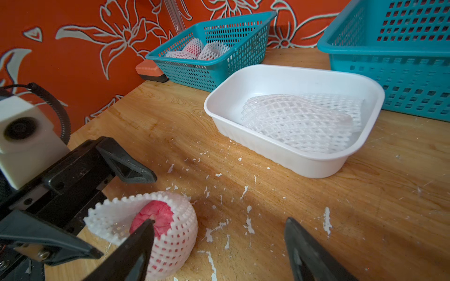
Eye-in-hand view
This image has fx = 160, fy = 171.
the white tray real width: 168 mm
camera-to-white tray distance: 355 mm
